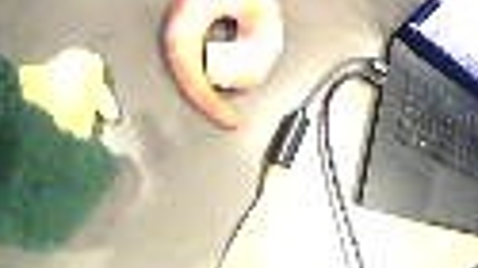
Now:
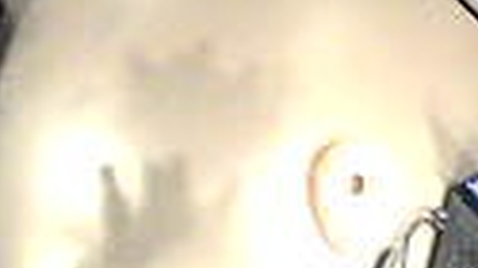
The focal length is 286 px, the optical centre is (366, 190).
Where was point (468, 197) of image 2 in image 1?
[416, 43]
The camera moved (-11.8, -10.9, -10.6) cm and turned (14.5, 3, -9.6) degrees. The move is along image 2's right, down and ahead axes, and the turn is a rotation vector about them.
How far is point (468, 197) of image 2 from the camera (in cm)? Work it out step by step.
Same point in image 1: (416, 43)
Lens distortion: too large to triangulate
Estimated depth ≈ 54.6 cm
